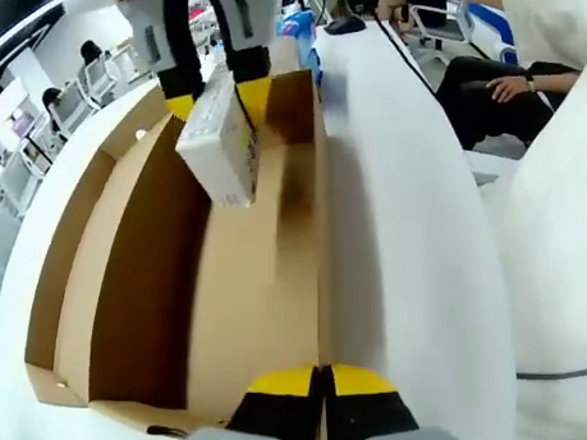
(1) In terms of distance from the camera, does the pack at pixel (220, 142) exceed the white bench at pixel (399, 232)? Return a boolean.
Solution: False
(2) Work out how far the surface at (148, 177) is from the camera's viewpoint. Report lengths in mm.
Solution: 219 mm
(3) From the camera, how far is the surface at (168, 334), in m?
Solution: 0.203 m
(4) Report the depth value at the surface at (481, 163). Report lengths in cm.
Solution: 33.7 cm
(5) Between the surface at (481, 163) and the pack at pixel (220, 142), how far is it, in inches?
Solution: 15.3 in
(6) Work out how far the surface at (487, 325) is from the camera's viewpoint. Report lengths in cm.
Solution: 15.4 cm
